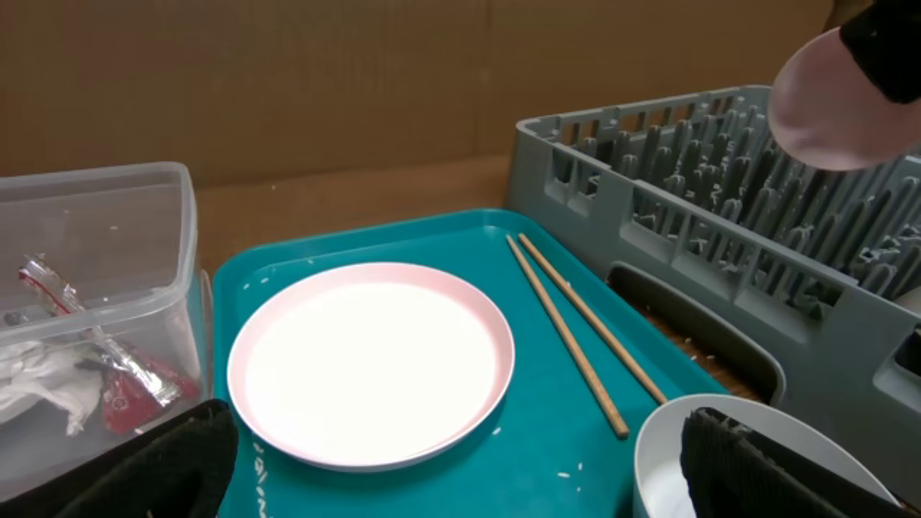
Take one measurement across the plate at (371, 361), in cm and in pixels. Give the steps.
Real size ≈ 17.7 cm
Opposite edges: (228, 367), (513, 367)
Size in pixels = 513 − 228 = 285 px
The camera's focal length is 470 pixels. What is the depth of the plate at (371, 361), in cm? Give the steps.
Distance = focal length × real size ÷ size in pixels = 470 × 17.7 ÷ 285 = 29.2 cm
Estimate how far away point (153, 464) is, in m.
0.070
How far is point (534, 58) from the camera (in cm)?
62.8
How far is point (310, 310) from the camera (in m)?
0.352
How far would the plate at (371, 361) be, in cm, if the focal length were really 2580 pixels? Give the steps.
Distance = focal length × real size ÷ size in pixels = 2580 × 17.7 ÷ 285 = 160.2 cm
